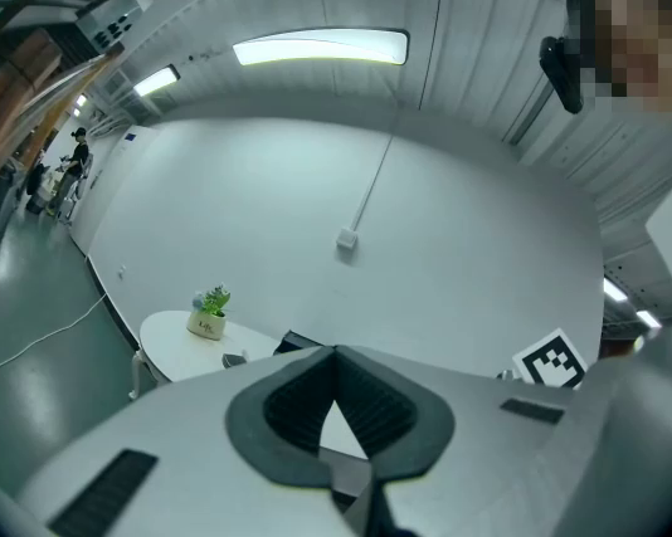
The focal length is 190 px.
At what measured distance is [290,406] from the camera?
70 millimetres

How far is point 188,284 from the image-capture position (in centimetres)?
100.1

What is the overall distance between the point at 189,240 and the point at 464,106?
2175 millimetres

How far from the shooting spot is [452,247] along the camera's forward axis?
896 mm

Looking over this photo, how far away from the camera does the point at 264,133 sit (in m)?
1.22

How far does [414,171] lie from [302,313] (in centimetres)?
102.7

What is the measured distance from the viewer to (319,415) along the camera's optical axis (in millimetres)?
91

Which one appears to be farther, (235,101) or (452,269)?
(235,101)

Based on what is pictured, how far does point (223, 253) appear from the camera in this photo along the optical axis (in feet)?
3.34

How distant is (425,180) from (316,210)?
67.0cm

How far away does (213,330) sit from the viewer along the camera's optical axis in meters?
0.53

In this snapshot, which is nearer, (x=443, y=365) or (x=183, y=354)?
(x=183, y=354)

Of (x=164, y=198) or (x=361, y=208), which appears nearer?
(x=361, y=208)

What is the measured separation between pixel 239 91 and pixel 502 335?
3037mm

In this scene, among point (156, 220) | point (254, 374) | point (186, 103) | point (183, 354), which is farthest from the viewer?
point (186, 103)

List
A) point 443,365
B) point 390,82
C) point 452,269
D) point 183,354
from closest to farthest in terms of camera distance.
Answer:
point 183,354 → point 443,365 → point 452,269 → point 390,82

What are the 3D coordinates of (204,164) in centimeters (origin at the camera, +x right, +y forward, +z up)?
(-108.0, 123.4, 84.5)

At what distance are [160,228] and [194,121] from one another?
137.9 cm

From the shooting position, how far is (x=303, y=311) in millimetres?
900

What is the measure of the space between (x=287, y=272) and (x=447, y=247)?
32.81 inches

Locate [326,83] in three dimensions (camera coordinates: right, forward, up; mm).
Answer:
(-74, 1193, 1561)

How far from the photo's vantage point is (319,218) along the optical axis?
3.283 feet

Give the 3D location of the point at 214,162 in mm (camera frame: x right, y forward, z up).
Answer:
(-966, 1219, 829)
